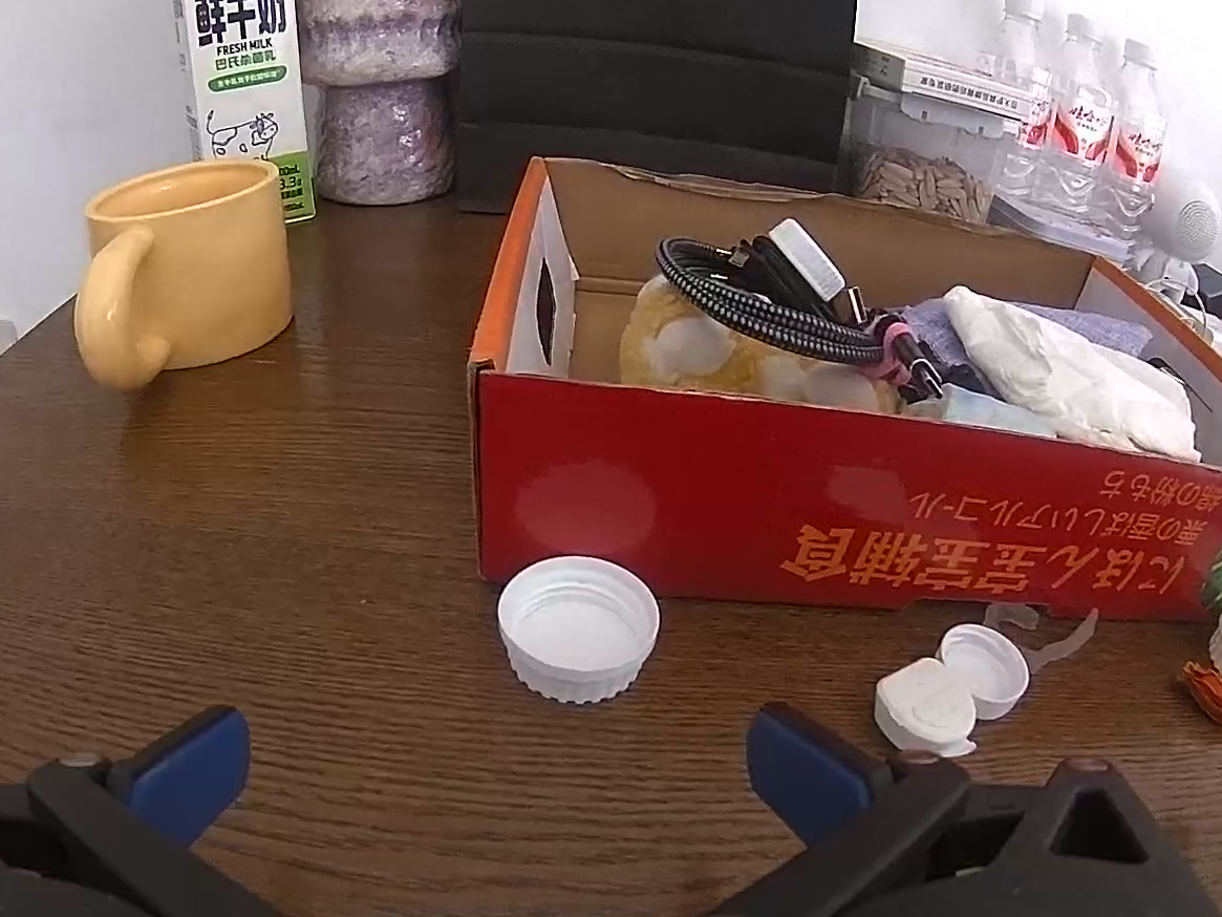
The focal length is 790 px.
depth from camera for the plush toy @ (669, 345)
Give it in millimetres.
From the viewpoint of this photo, the plush toy @ (669, 345) is 252 mm away.

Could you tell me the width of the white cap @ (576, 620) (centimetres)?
Width-wise, the white cap @ (576, 620) comes in at 4 cm.

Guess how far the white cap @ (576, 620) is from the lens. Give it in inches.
The distance between the lens and the white cap @ (576, 620) is 8 in.

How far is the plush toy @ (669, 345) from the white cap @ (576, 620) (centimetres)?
The plush toy @ (669, 345) and the white cap @ (576, 620) sit about 11 cm from each other.

